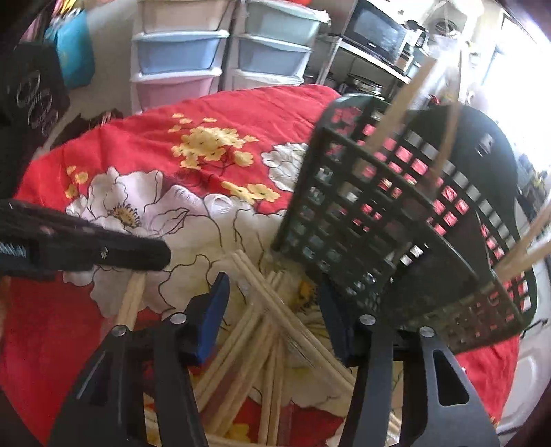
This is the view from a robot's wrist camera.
(1) What's the camera's distance to point [276, 345] (cm)? Round it.
Solution: roughly 12 centimetres
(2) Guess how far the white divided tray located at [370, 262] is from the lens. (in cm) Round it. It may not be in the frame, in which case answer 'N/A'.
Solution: N/A
(3) Please determine how far apart point [427, 231] and point [194, 192] are. (in cm) Round it.
Solution: roughly 17 centimetres
